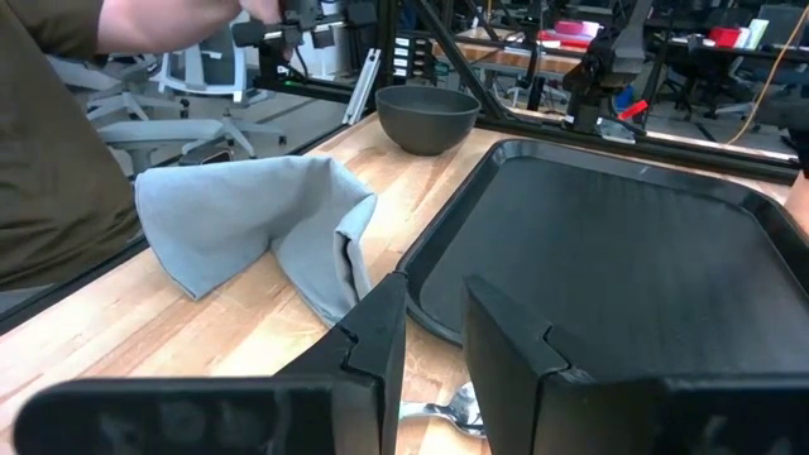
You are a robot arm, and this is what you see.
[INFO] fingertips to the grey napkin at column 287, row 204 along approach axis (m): 0.211
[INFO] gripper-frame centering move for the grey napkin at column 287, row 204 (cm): 10.2 to the left, 4.1 down
